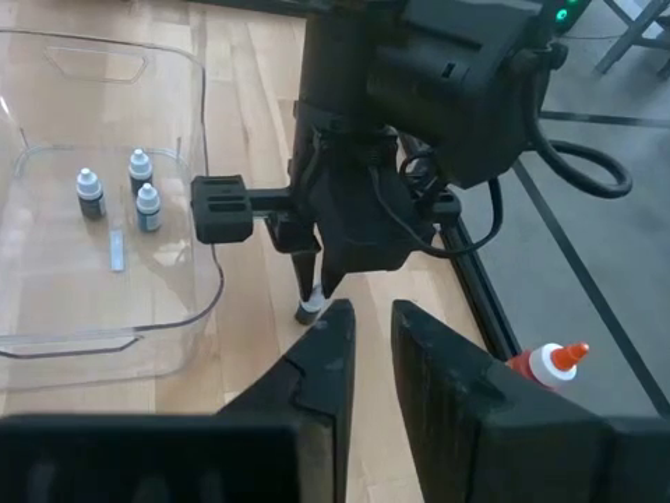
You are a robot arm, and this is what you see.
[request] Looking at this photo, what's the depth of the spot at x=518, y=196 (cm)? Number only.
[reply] 195.8
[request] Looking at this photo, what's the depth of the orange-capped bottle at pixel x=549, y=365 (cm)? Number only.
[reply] 31.3
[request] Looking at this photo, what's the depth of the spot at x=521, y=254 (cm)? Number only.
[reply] 176.6
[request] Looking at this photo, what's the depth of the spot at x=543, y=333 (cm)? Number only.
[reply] 158.7
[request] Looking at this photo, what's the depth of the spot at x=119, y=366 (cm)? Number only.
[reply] 32.2
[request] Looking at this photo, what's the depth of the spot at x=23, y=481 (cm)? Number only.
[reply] 3.4
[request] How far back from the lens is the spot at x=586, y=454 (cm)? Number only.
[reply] 4.1
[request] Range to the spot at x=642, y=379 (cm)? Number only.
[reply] 161.7
